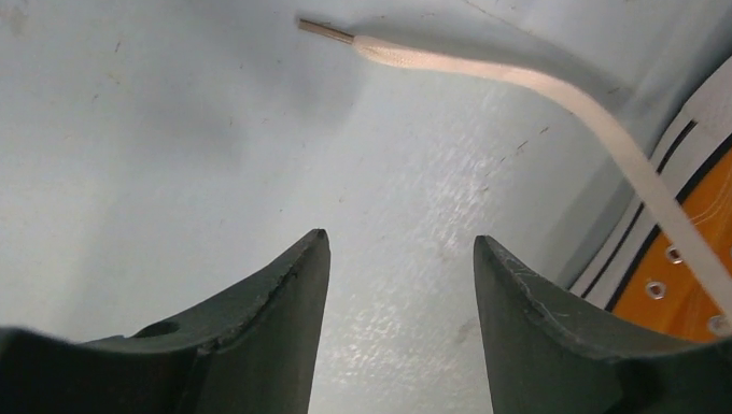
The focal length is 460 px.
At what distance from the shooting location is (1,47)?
12.9 centimetres

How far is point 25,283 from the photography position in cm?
17.1

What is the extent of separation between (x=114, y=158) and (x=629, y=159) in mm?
202

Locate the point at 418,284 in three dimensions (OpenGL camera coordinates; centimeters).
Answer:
(2.6, -3.7, -22.4)

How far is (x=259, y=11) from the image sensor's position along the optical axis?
139mm

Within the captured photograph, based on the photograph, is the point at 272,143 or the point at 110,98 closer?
the point at 110,98

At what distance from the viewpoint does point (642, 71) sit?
0.188 metres

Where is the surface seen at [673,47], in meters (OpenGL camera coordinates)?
(0.132, 0.068, -0.185)

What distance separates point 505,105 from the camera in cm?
18.0

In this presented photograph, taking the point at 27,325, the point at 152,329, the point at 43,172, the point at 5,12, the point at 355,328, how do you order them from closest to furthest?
the point at 152,329
the point at 5,12
the point at 43,172
the point at 27,325
the point at 355,328

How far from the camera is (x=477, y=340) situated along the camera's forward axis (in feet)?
0.862

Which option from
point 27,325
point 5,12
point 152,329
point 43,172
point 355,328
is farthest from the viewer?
point 355,328

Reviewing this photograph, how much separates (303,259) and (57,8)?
3.69 inches

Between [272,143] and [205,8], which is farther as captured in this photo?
[272,143]

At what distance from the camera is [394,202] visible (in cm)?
19.3

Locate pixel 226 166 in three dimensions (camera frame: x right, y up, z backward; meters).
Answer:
(-0.048, 0.014, -0.164)

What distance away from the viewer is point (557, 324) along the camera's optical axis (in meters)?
0.077

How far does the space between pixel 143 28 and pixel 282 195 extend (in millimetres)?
71

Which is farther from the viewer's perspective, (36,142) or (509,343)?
(36,142)

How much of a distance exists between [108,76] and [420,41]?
9.7cm

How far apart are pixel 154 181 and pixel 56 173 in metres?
0.027

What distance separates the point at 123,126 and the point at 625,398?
0.494 ft

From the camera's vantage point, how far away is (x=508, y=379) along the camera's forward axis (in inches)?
3.97
